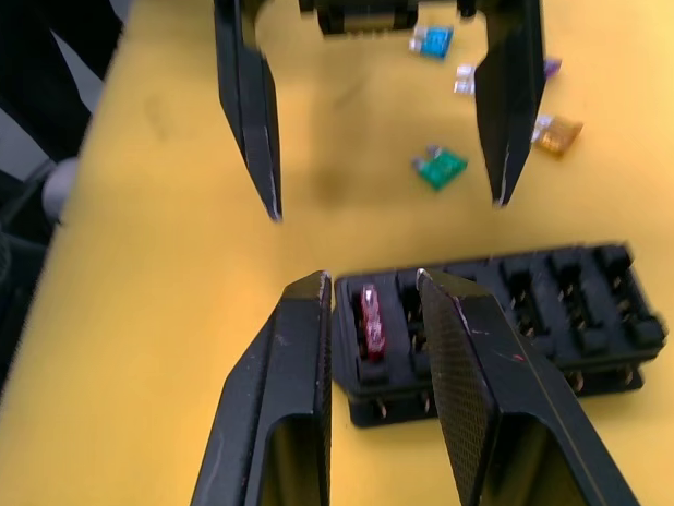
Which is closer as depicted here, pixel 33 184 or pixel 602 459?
pixel 602 459

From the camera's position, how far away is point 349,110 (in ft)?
0.64

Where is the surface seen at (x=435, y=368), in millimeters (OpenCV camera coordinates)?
(21, 24, 91)

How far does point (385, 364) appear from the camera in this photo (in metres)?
0.12

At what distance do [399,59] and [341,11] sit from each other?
64 mm

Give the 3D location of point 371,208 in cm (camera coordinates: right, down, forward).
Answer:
(1.3, -1.8, 17.2)

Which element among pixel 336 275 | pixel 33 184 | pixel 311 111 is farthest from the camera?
pixel 33 184

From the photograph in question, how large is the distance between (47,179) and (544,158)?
0.36m

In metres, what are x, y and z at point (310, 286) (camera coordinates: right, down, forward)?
(-0.005, 0.007, 0.085)

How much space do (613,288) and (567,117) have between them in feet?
0.30

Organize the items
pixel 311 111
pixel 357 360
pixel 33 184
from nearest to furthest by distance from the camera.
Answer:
pixel 357 360, pixel 311 111, pixel 33 184

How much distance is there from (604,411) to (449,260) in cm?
7.1

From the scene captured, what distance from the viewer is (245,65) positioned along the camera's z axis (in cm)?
13.0

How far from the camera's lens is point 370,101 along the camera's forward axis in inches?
7.72

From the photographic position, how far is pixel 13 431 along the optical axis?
0.14m

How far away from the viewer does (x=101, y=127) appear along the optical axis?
193 mm

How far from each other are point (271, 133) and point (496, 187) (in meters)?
0.08

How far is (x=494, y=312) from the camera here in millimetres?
74

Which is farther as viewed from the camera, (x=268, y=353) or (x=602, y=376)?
(x=602, y=376)

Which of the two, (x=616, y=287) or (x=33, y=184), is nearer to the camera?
(x=616, y=287)

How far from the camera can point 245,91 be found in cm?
13.0

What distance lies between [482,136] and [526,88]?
22mm

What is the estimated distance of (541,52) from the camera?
0.433 ft
